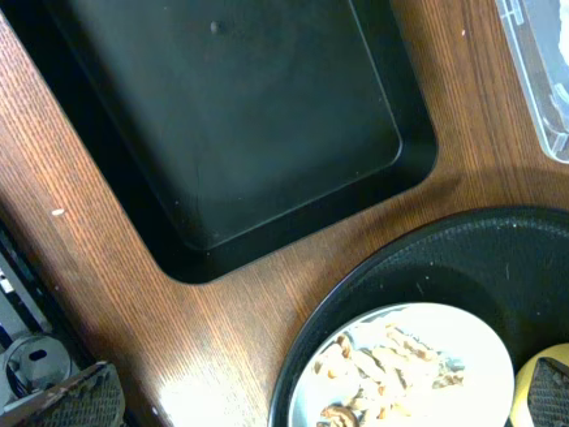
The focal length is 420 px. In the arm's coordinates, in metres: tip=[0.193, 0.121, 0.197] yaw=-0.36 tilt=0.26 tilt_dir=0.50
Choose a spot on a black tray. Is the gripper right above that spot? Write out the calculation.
Black tray: at (242, 103)
Spot straight below the gripper: (276, 207)
Gap right in the image: about -0.020 m
Gap up in the image: about 0.069 m
Image right, in the arm's axes = (cos(yaw), sin(yaw)) = (cos(-0.36), sin(-0.36)) = (0.936, -0.352)
Image up, in the arm's axes = (-sin(yaw), cos(yaw)) = (0.352, 0.936)
Move = gap right * image right + gap up * image up = -0.020 * (0.936, -0.352) + 0.069 * (0.352, 0.936) = (0.006, 0.072) m
Goal = tip + move = (0.193, 0.121) + (0.006, 0.072) = (0.199, 0.193) m
Distance to move = sqrt(0.006^2 + 0.072^2) = 0.072 m
Lined up (within 0.02 m)? 0.072 >= 0.02, so no
